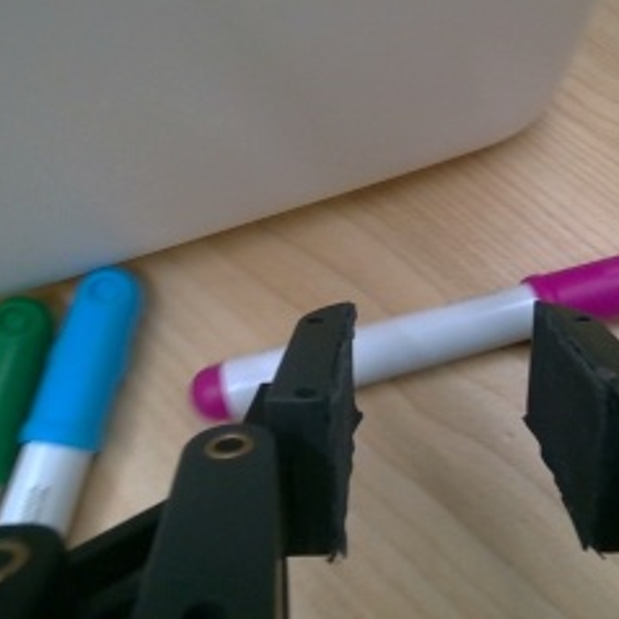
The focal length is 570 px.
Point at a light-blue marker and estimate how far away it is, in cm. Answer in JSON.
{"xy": [63, 431], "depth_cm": 13.1}
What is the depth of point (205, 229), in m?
0.150
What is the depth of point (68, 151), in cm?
10.9
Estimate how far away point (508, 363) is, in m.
0.153
